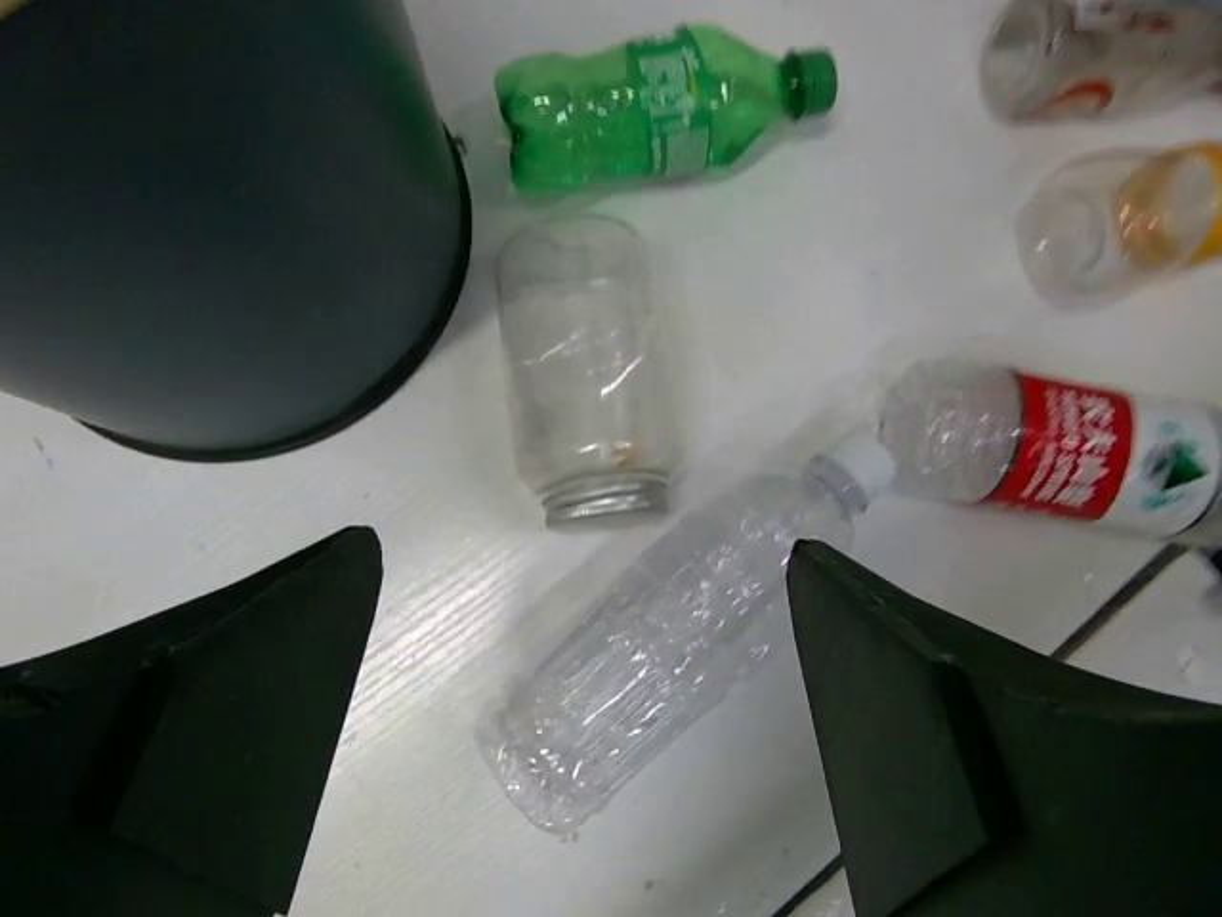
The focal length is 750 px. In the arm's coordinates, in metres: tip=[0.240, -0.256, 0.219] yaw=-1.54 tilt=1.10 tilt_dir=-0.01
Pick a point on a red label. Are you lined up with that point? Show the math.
Red label: pixel (1075, 447)
Going straight down, the gripper lands at: (565, 595)
Offset right in the picture ≈ 0.208 m
Offset up in the picture ≈ 0.060 m
Picture right, in the arm's axes = (cos(yaw), sin(yaw)) = (cos(-1.54), sin(-1.54)) = (0.031, -1.000)
Picture up, in the arm's axes = (-sin(yaw), cos(yaw)) = (1.000, 0.031)
Move = offset right * picture right + offset up * picture up = 0.208 * (0.031, -1.000) + 0.060 * (1.000, 0.031) = (0.066, -0.206) m
Target = tip + move = (0.240, -0.256) + (0.066, -0.206) = (0.306, -0.462) m
Distance to move = sqrt(0.066^2 + (-0.206)^2) = 0.216 m
Lined up (within 0.02 m)? 0.216 >= 0.02, so no
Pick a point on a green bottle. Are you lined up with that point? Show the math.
Green bottle: pixel (673, 106)
Going straight down, the gripper lands at: (565, 595)
Offset right in the picture ≈ 0.041 m
Offset up in the picture ≈ 0.210 m
Picture right, in the arm's axes = (cos(yaw), sin(yaw)) = (cos(-1.54), sin(-1.54)) = (0.031, -1.000)
Picture up, in the arm's axes = (-sin(yaw), cos(yaw)) = (1.000, 0.031)
Move = offset right * picture right + offset up * picture up = 0.041 * (0.031, -1.000) + 0.210 * (1.000, 0.031) = (0.211, -0.034) m
Target = tip + move = (0.240, -0.256) + (0.211, -0.034) = (0.451, -0.290) m
Distance to move = sqrt(0.211^2 + (-0.034)^2) = 0.214 m
Lined up (within 0.02 m)? 0.214 >= 0.02, so no
